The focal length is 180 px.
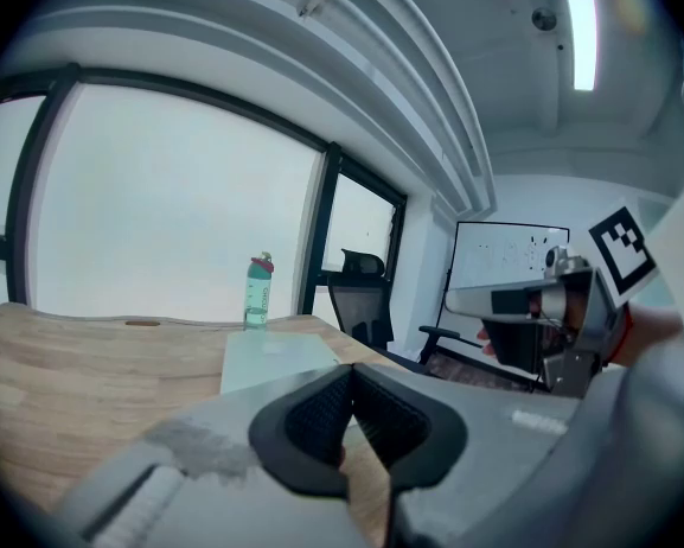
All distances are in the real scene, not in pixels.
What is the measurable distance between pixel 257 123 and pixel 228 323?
3.415ft

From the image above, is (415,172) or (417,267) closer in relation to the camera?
(415,172)

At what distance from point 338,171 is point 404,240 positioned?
87.7cm

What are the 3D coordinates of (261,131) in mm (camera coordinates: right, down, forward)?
(-459, -804, 797)

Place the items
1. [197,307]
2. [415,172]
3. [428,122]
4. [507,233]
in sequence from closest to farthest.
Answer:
[197,307], [428,122], [415,172], [507,233]

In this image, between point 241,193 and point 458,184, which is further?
point 458,184

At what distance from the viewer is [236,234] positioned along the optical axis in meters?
0.840

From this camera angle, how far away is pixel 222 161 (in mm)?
718

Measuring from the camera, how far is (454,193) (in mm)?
1670

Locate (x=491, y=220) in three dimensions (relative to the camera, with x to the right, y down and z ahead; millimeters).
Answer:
(1829, -661, 1749)

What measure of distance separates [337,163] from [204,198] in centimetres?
81.0

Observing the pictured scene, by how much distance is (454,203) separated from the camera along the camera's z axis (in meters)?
1.836

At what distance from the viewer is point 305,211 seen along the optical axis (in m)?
1.062

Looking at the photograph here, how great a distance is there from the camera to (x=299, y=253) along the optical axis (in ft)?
3.550

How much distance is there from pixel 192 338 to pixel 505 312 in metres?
0.656

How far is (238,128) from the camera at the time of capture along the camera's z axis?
720 millimetres

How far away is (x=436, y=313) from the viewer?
193.6 centimetres

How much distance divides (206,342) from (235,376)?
0.253m

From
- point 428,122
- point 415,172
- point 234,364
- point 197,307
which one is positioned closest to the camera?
point 234,364

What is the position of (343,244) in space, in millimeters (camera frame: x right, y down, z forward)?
(8, -208, 1266)

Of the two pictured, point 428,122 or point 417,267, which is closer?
point 428,122

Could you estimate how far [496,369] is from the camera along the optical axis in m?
1.513

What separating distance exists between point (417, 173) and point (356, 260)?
0.896 metres
